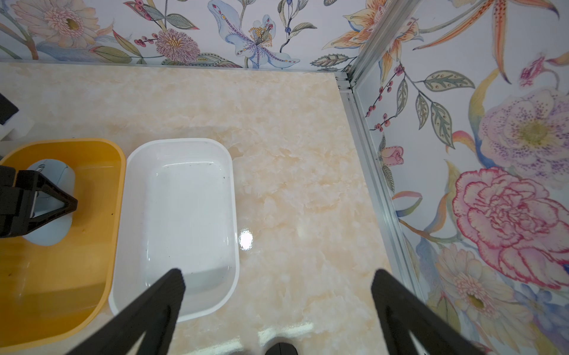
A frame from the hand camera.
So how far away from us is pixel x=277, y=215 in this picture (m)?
0.387 metres.
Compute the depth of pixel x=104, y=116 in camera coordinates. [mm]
394 millimetres.
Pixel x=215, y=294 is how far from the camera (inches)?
12.0 inches.
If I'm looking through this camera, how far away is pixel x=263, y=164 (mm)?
420 millimetres.
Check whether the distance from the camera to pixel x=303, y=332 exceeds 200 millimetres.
Yes.
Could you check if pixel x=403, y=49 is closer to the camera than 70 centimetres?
Yes.
